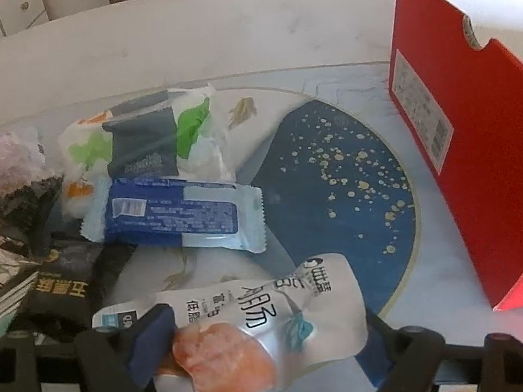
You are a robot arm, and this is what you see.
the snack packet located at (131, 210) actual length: 9.9 cm
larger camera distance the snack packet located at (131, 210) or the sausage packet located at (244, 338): the snack packet
